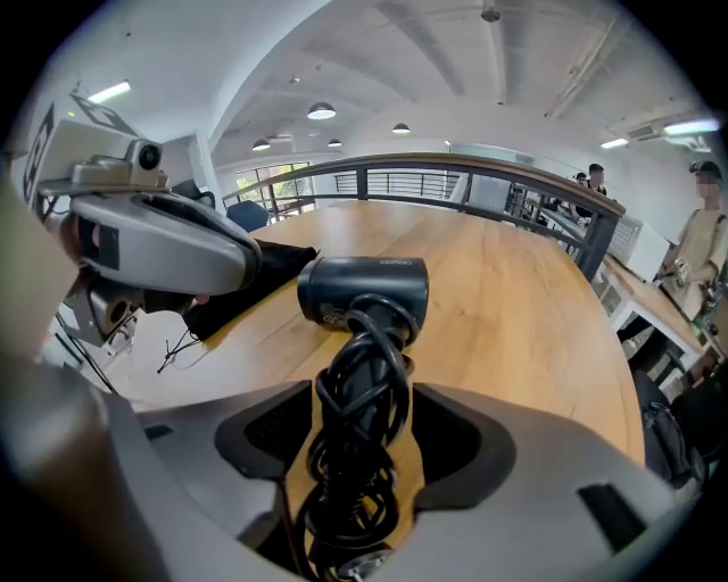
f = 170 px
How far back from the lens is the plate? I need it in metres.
not in view

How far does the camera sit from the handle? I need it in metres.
0.100 metres

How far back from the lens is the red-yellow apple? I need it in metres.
no red-yellow apple in this image

